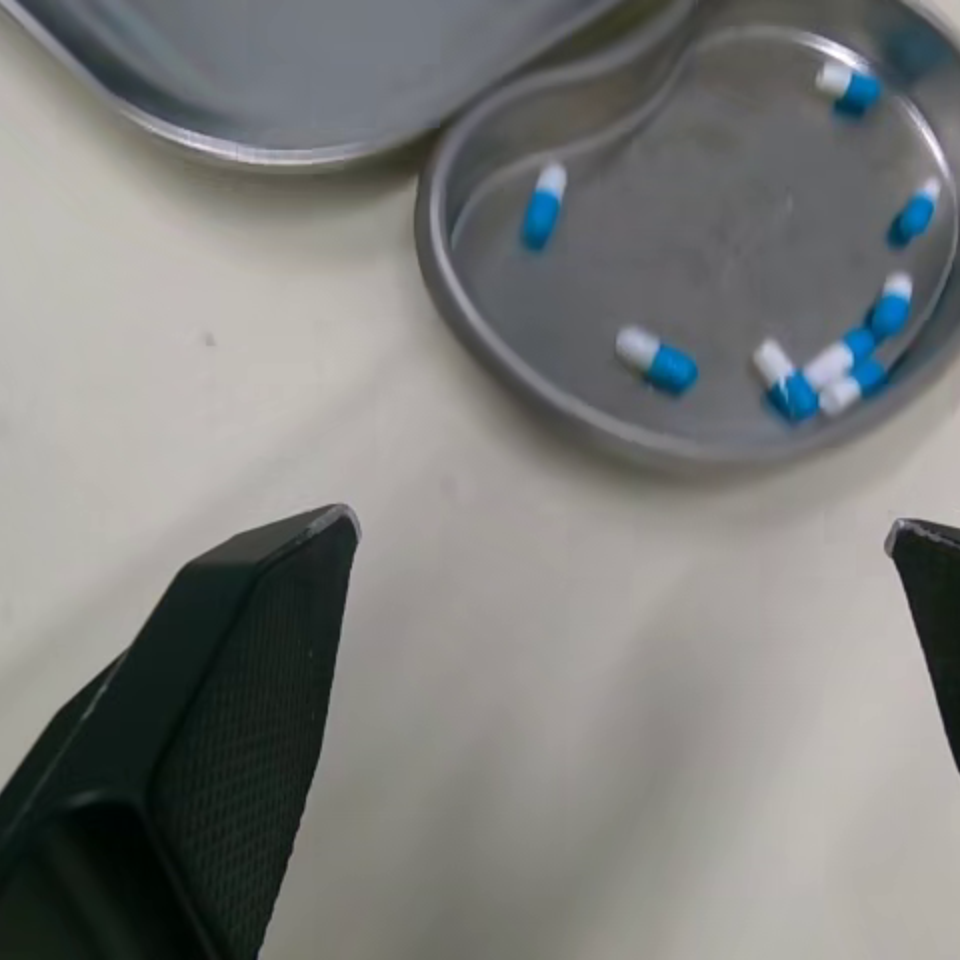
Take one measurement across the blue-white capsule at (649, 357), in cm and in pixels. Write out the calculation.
Actual size ≈ 2.0 cm
Endpoints: (618, 338), (691, 383)
Size in the image = √((691 − 618)² + (383 − 338)²) = 86 px
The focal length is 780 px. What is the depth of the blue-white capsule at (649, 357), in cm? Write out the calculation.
Depth = focal length × actual size ÷ size in the image = 780 × 2.0 ÷ 86 = 18.1 cm
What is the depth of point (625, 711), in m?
0.157
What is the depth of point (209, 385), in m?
0.163
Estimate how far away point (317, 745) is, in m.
0.086
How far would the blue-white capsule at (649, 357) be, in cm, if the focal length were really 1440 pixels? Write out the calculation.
Depth = focal length × actual size ÷ size in the image = 1440 × 2.0 ÷ 86 = 33.5 cm
